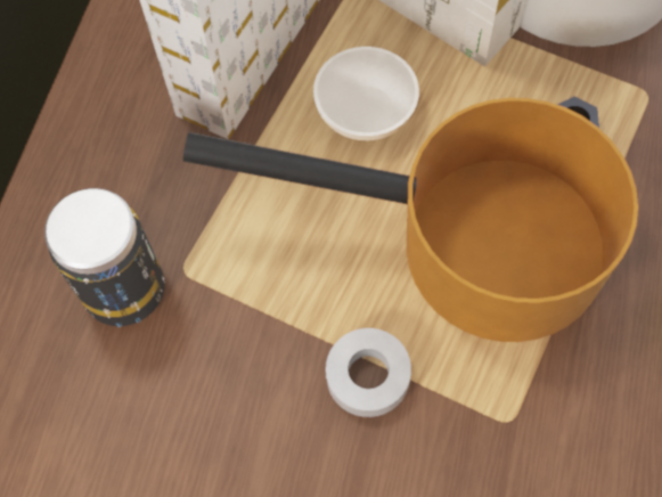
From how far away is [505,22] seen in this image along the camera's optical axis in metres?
0.862

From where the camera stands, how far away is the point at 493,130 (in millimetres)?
806

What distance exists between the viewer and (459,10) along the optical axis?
853mm

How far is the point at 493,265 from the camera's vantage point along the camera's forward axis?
812 mm

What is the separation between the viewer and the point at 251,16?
0.797m

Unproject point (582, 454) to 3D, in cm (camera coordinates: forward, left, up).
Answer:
(75.4, -19.0, -15.5)

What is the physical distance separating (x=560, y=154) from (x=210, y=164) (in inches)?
11.36

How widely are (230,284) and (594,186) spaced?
0.306 m

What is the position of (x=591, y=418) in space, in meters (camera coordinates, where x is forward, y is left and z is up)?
(0.764, -0.200, -0.131)

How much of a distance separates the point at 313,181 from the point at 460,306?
14.4 centimetres

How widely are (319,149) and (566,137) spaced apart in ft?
0.693

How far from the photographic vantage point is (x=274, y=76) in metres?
0.897

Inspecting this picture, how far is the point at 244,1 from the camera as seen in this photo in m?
0.771

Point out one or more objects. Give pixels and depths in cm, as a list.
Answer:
- bowl [366, 92]: 88.1 cm
- pot [488, 211]: 83.1 cm
- jar [105, 257]: 69.6 cm

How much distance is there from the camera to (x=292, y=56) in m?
0.905
